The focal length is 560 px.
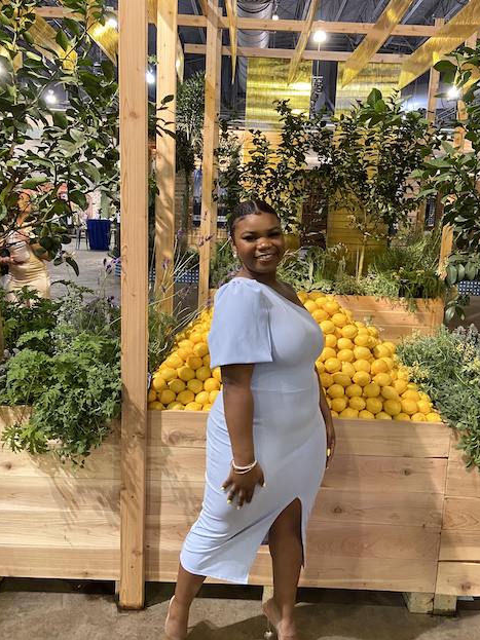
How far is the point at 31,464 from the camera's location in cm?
209

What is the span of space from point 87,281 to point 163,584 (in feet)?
25.5

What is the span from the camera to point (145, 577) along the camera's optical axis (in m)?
2.17

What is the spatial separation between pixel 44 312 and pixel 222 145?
190 inches

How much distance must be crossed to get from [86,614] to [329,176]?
5.12 metres

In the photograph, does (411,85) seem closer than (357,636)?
No

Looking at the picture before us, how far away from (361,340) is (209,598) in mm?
1194

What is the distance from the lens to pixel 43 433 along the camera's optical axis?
6.37ft

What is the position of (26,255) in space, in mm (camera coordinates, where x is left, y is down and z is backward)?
(1568, -476, -4096)

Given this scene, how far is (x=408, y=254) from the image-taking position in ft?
19.4

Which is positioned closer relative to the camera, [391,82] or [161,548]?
[161,548]

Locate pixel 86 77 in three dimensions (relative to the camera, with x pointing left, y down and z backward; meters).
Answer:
(0.55, -0.88, -2.01)

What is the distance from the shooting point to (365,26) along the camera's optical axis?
199 inches

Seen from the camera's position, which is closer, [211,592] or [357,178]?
[211,592]

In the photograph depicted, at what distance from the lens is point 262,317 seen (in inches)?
59.7

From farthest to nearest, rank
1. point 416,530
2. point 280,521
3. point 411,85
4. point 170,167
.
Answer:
point 411,85
point 170,167
point 416,530
point 280,521

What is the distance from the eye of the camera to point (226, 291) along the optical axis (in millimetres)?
1554

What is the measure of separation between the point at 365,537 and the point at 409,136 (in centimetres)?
442

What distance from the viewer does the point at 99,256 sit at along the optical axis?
13.4 metres

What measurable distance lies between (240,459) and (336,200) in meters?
5.44

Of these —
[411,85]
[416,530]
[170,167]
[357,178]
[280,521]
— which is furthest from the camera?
[411,85]

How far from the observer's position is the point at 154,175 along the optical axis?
10.7ft

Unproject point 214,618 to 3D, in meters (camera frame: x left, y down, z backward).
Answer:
(0.10, 1.11, -2.09)
